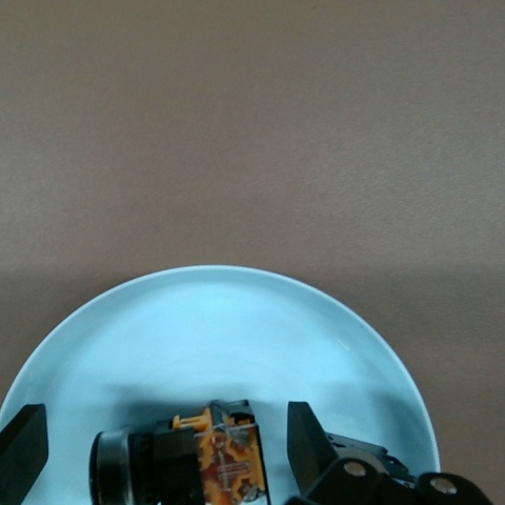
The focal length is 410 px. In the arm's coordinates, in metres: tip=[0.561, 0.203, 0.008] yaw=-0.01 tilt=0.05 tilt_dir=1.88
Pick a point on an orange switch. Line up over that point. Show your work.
Orange switch: pixel (213, 464)
Where the gripper would land: (169, 410)
Error right in the image: about 0.017 m
Error up in the image: about -0.013 m
Image right, in the arm's axes = (cos(yaw), sin(yaw)) = (cos(-0.01), sin(-0.01)) = (1.000, -0.010)
Image up, in the arm's axes = (-sin(yaw), cos(yaw)) = (0.010, 1.000)
Move = error right * image right + error up * image up = 0.017 * (1.000, -0.010) + (-0.013) * (0.010, 1.000) = (0.017, -0.013) m
New position = tip + move = (0.561, 0.203) + (0.017, -0.013) = (0.578, 0.190) m
Length of the move = sqrt(0.017^2 + (-0.013)^2) = 0.021 m
Already lined up (within 0.02 m)? 0.021 >= 0.02, so no
